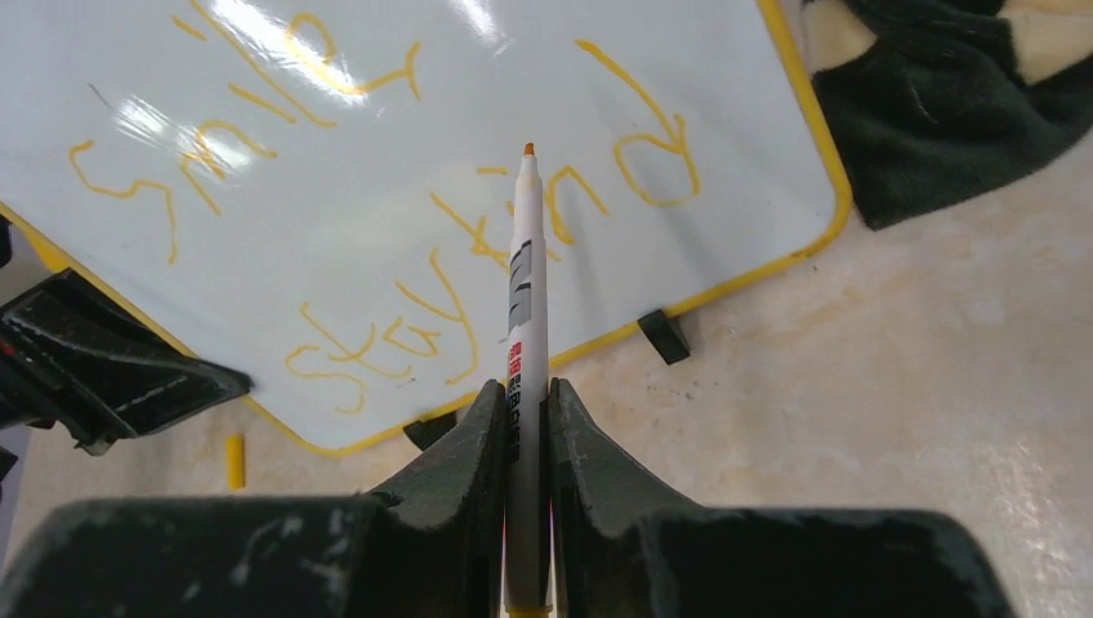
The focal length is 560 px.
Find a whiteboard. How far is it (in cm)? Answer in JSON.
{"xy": [263, 147], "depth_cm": 24.1}
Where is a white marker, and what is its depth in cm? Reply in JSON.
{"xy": [532, 580], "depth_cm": 10.7}
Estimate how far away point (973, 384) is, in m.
0.23
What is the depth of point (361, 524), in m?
0.03
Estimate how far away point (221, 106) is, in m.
0.23
